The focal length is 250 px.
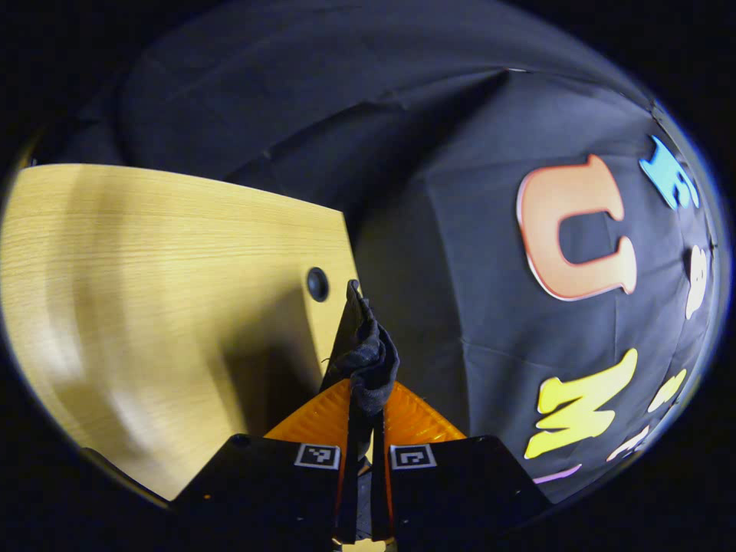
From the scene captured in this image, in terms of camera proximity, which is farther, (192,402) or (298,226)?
(298,226)

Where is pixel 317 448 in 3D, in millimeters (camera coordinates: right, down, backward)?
(-17, 64, -60)

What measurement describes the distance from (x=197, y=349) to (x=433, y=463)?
199mm

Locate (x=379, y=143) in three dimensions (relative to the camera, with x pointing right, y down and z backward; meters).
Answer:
(0.022, -0.319, -0.451)

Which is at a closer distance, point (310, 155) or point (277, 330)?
point (277, 330)

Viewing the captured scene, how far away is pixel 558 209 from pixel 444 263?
0.899 feet

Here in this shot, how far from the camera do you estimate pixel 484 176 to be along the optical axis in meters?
0.396

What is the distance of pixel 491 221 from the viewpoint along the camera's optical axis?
16.05 inches

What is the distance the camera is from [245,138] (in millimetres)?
420

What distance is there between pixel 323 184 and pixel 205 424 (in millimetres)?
538

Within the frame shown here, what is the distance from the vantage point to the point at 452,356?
1.459 feet

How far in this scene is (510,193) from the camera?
387 mm

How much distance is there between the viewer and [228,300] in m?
0.210

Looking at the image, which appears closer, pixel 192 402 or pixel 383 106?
pixel 192 402

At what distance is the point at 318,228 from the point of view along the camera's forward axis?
0.407 meters

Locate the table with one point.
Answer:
(152, 291)

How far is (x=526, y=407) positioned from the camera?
377mm

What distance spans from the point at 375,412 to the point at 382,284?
0.411 metres
